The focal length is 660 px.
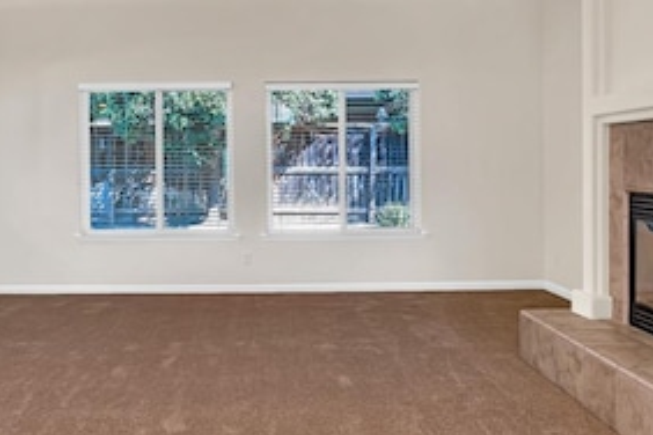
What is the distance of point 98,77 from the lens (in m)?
6.29

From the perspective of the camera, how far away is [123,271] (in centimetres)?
646

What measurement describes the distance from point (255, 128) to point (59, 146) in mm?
1971

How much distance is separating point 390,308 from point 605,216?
7.17 feet

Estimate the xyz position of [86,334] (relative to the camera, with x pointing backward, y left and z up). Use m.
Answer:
(-4.97, 1.85, -0.89)

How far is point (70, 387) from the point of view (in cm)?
379

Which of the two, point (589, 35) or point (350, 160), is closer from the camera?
point (589, 35)

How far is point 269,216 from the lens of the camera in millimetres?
6603

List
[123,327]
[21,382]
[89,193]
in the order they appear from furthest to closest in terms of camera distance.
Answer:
[89,193]
[123,327]
[21,382]

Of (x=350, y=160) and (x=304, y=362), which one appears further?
(x=350, y=160)

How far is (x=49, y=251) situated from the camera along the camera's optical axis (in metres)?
6.37

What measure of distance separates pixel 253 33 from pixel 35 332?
3425 millimetres

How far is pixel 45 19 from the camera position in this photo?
20.2ft

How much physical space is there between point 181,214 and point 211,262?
576 millimetres

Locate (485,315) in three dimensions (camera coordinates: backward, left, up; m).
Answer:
(-5.72, -1.27, -0.79)

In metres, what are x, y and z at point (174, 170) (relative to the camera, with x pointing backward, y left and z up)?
(-6.55, 1.55, 0.49)

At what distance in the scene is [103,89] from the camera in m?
6.33

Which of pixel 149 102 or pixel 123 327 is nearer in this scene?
pixel 123 327

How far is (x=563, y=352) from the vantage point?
385cm

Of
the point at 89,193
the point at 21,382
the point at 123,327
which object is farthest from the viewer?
the point at 89,193

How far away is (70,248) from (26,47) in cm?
204

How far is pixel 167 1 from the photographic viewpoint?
6290 millimetres

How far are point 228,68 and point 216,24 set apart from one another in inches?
17.7
